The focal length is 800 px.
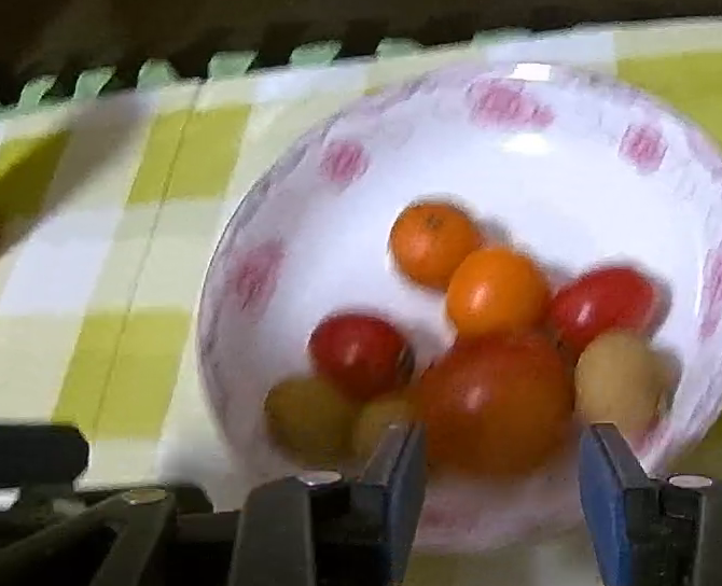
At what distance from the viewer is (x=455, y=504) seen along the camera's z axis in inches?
8.68

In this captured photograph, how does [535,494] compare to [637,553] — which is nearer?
[637,553]

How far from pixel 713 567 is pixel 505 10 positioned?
1.008 ft

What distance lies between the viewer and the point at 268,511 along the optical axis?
91 millimetres

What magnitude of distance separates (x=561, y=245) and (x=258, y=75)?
0.608 ft

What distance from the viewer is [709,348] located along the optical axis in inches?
8.35

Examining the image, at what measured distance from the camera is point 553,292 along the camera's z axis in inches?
10.22

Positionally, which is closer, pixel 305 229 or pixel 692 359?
pixel 692 359

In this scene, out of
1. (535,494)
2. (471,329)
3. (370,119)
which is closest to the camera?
(535,494)

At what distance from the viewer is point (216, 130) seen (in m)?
0.366

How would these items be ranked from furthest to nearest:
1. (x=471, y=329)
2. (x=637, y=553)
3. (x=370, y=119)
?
1. (x=370, y=119)
2. (x=471, y=329)
3. (x=637, y=553)

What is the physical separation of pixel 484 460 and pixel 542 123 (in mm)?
135

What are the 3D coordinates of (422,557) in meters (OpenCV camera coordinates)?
(0.017, 0.079, 0.231)

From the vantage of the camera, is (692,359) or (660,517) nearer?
(660,517)

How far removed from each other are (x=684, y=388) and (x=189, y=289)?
19.4 cm

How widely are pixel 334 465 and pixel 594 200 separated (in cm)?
12.7

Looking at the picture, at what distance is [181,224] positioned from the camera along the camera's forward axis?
1.114 feet

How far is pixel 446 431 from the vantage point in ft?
0.706

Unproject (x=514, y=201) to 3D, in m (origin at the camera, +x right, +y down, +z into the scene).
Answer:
(0.055, -0.033, 0.282)

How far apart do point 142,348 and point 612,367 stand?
18.3 centimetres

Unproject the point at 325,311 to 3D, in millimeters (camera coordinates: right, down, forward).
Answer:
(-12, 7, 282)

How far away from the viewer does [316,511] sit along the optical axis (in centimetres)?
9.9

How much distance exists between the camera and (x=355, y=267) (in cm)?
28.8
